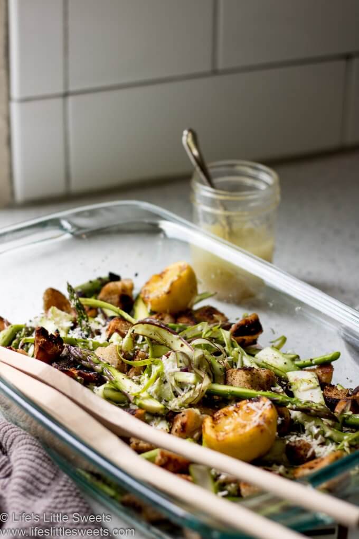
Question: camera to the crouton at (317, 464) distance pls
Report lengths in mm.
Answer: Roughly 723mm

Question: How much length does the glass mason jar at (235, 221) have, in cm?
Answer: Roughly 11.9cm

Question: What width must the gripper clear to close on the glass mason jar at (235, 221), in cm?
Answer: Roughly 7.1cm

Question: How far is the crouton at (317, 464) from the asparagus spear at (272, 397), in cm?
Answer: Roughly 6.6cm

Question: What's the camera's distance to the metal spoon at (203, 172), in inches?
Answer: Roughly 41.4in

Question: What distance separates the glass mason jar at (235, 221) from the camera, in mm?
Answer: Roughly 1025mm

